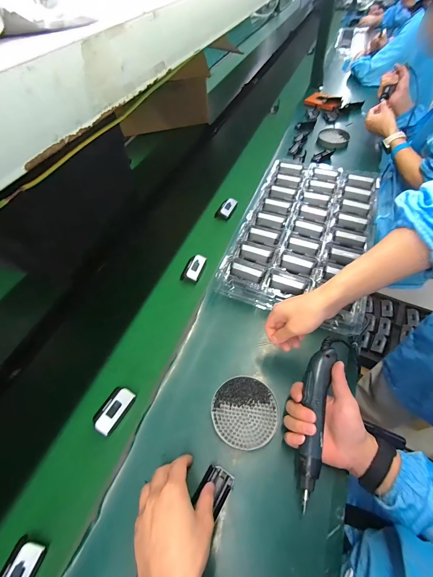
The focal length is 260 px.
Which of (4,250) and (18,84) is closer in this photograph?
(18,84)

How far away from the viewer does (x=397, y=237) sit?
32.1 centimetres

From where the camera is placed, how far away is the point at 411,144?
812mm

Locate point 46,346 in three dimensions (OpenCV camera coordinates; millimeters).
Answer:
(-389, 132, 585)

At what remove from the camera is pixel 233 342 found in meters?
0.529

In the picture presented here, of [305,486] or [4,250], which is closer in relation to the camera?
[305,486]

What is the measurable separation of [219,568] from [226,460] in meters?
0.125

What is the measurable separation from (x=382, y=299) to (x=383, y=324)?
11.6 cm

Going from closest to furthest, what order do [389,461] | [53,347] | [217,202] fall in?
[389,461] < [53,347] < [217,202]

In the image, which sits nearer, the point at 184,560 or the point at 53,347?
the point at 184,560

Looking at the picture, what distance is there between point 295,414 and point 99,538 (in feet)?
1.076

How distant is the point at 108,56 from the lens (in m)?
0.209

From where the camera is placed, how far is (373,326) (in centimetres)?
94.9

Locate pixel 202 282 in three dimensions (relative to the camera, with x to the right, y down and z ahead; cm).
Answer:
(-3.6, -1.5, 64.1)

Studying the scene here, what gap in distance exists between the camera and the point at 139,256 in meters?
0.846

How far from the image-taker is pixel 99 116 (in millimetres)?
217

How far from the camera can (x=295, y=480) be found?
40.7 cm

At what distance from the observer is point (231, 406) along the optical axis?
452mm

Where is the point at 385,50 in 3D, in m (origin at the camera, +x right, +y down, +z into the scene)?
(0.805, -1.133, 1.214)

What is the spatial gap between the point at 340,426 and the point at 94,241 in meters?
0.730

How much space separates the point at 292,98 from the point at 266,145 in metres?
0.417

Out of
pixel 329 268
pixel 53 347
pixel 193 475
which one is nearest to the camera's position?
pixel 193 475

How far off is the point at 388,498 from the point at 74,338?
2.233 feet
